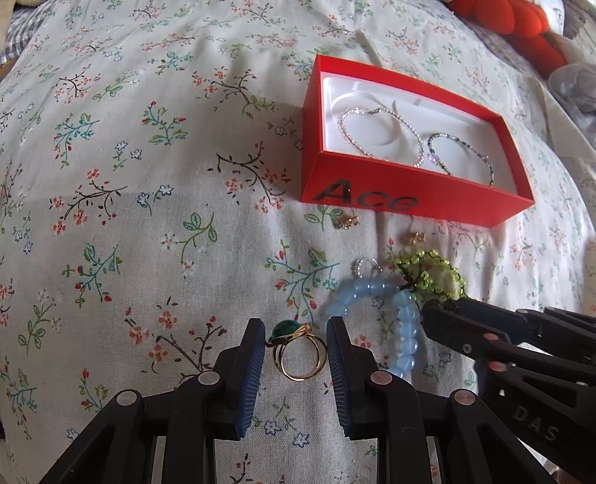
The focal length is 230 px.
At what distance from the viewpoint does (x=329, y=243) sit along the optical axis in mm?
174

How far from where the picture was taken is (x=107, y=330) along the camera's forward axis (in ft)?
0.402

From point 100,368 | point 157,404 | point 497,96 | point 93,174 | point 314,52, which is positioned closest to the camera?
point 157,404

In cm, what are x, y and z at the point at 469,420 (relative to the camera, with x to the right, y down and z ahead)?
(4.7, 4.7, 5.4)

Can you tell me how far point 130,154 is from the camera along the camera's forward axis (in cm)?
15.8

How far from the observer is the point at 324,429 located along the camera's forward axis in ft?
0.438

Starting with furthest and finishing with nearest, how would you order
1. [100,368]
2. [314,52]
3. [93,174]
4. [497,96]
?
[497,96] > [314,52] > [93,174] > [100,368]

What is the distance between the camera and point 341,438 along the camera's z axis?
13.4cm

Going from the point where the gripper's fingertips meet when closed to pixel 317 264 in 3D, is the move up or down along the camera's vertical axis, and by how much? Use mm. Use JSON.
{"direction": "up", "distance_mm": 26}

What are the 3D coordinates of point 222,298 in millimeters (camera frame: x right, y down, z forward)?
(-43, 27, 149)

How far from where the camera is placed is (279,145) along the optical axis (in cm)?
18.7

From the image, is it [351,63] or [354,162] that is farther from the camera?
[351,63]

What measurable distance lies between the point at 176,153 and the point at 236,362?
145mm

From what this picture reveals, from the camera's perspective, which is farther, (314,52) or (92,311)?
(314,52)

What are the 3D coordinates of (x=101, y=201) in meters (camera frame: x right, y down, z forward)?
(-0.129, -0.032, 0.143)

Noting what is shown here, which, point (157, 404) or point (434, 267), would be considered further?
point (434, 267)

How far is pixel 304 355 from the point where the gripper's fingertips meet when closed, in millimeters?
31

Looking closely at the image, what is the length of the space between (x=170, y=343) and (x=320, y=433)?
0.327 ft

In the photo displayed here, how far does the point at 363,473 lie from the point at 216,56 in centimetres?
35.5

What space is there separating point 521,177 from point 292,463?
266 millimetres

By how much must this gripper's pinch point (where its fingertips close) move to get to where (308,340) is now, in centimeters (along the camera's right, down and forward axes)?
(0.6, 1.7, 2.1)

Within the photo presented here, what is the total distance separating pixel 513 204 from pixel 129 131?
0.298m

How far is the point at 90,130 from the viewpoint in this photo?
15.4 cm

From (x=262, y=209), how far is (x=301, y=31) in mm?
276

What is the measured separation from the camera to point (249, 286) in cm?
15.4

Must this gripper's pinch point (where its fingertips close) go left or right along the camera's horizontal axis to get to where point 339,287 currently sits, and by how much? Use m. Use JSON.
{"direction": "right", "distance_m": 0.025}

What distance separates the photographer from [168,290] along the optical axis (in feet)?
0.465
